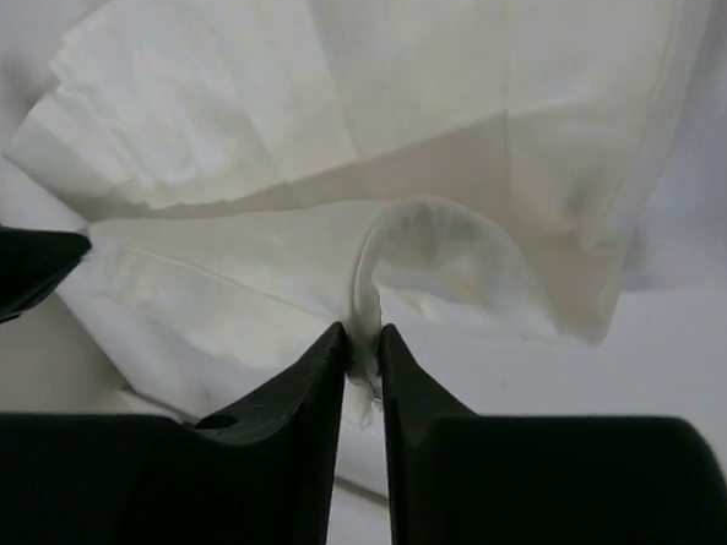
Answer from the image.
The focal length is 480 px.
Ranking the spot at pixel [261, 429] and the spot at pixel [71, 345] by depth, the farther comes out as the spot at pixel [71, 345].
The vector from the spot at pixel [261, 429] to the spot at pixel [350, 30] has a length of 17 centimetres.
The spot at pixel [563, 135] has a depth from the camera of 17 centimetres.
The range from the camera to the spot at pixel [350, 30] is 19 centimetres.
